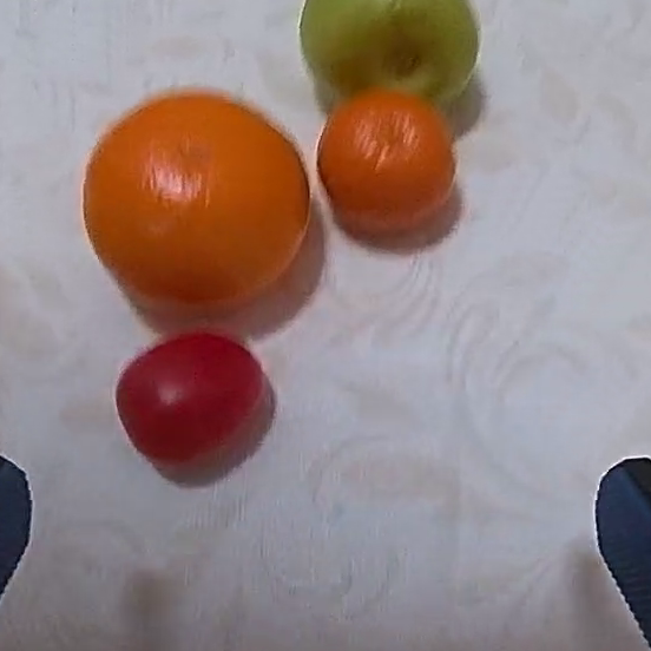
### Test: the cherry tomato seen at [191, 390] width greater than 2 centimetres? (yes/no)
Yes.

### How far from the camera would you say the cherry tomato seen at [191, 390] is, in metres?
0.157

